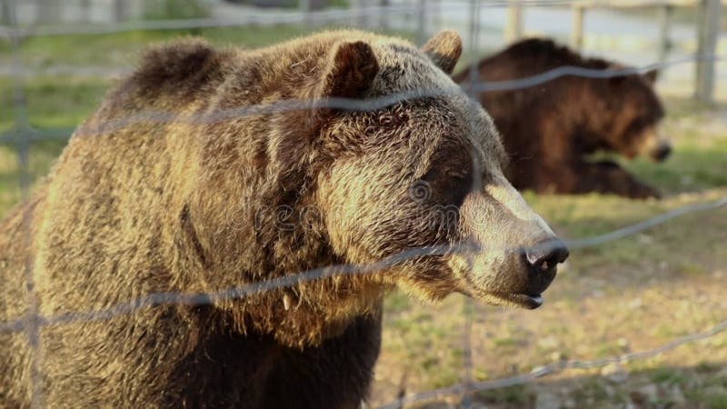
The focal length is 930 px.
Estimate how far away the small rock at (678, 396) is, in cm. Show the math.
Edge pixels: (677, 385), (677, 408)
Real size ~ 10.6 cm
Apparent size = 408 - 385 = 23 px
Depth = focal length * real size / apparent size = 930 * 10.6 / 23 = 428.6 cm
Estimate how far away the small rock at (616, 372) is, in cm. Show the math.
Edge pixels: (600, 372), (628, 372)
Real size ~ 12.9 cm
Apparent size = 628 - 600 = 28 px
Depth = focal length * real size / apparent size = 930 * 12.9 / 28 = 428.5 cm
